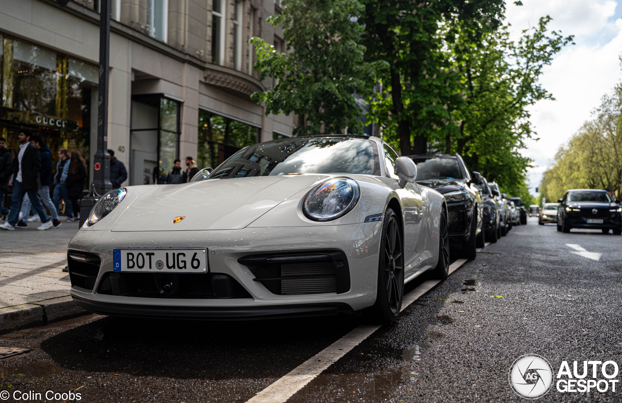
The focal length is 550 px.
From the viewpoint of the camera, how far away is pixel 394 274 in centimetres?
385

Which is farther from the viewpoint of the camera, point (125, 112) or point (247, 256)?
point (125, 112)

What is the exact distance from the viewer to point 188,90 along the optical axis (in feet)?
59.1

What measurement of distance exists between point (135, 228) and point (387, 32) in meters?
15.4

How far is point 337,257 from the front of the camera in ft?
9.97

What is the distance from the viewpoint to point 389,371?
8.89ft

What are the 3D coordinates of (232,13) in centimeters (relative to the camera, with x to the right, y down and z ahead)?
(-287, -683, 2005)

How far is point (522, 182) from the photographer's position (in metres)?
42.9

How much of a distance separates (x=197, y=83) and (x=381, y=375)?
17.0 metres

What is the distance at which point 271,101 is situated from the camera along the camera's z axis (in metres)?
13.1

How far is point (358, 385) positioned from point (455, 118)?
1677 centimetres

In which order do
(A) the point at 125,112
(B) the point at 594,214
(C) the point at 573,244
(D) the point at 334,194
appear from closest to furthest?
1. (D) the point at 334,194
2. (C) the point at 573,244
3. (A) the point at 125,112
4. (B) the point at 594,214

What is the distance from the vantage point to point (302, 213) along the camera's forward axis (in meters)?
3.15

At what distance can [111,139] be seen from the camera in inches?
591

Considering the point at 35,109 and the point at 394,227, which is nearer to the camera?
the point at 394,227

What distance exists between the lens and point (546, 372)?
2725mm

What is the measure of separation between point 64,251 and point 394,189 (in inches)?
207

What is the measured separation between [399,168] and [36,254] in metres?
4.82

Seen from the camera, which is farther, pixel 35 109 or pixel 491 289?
pixel 35 109

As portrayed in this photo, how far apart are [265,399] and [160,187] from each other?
89.1 inches

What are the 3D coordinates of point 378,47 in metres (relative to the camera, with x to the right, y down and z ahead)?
(2.13, -4.87, 17.39)

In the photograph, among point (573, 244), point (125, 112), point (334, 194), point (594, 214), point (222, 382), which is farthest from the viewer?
point (594, 214)

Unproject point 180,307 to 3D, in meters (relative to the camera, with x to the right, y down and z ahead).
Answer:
(-0.70, 0.57, 2.97)
